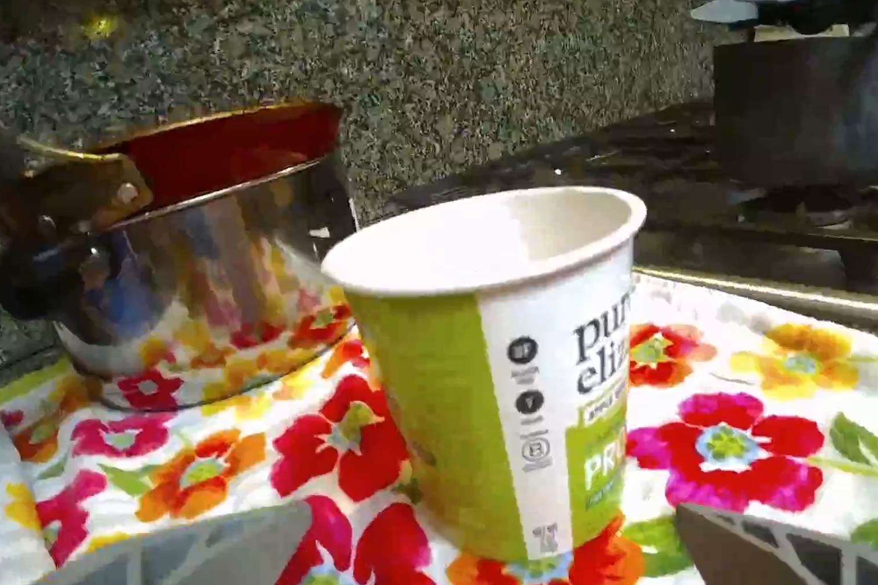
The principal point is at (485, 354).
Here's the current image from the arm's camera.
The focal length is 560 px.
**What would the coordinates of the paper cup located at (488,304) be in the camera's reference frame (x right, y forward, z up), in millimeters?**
(0, 116, 12)

